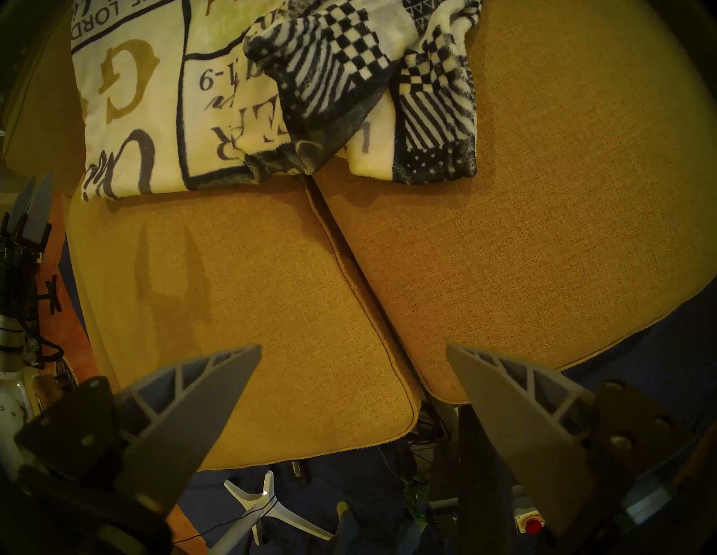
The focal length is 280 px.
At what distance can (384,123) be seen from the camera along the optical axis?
0.229 meters

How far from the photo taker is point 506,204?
23.1 cm

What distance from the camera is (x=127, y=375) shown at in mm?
451

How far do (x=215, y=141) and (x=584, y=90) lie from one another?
38.7 centimetres

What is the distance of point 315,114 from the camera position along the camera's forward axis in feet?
0.628

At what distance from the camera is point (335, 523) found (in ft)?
3.548

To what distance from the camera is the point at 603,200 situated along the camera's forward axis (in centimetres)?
20.2

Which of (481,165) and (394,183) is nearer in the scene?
(481,165)

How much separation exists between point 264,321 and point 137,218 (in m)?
0.272

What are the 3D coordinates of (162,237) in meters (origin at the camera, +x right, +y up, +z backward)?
(-0.275, 0.055, -0.367)

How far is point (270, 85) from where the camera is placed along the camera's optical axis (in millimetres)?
249

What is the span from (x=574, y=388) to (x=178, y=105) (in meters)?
0.443

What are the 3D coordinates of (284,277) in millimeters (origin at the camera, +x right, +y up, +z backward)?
(-84, -3, -327)

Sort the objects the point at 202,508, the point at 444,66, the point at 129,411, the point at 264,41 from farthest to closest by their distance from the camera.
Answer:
the point at 202,508
the point at 444,66
the point at 264,41
the point at 129,411

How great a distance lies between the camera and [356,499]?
102.9 cm

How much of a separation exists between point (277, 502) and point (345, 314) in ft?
4.516

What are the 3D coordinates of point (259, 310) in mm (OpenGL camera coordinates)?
(-117, -44, -335)

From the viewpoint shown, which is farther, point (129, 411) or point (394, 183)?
point (394, 183)

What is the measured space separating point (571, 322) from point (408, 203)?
0.637 feet

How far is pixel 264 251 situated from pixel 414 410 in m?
0.276

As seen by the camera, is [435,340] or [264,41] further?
[435,340]

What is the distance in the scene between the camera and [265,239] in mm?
328

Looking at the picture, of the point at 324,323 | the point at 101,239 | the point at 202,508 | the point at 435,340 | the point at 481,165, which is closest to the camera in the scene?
the point at 481,165
